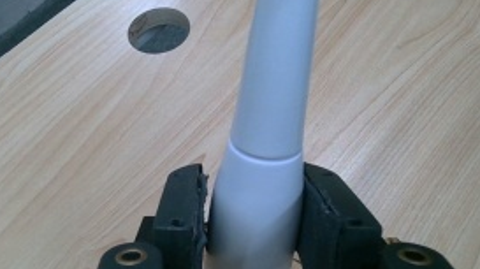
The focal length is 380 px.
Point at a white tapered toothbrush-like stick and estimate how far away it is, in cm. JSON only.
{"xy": [257, 199], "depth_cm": 8.8}
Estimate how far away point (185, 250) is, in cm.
7.6
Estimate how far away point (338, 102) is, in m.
0.253
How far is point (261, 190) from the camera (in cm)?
8.7
